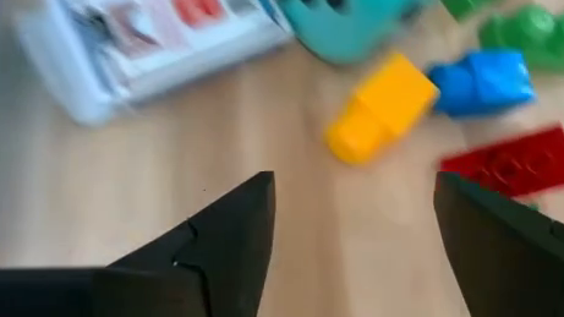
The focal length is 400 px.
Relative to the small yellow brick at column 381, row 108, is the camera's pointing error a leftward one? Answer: Yes.
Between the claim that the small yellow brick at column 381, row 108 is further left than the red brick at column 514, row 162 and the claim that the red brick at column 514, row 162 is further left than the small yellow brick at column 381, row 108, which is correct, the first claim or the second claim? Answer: The first claim.
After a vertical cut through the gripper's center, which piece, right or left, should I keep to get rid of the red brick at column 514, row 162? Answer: Left.
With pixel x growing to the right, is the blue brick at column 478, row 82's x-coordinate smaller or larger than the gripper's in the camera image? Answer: Larger.
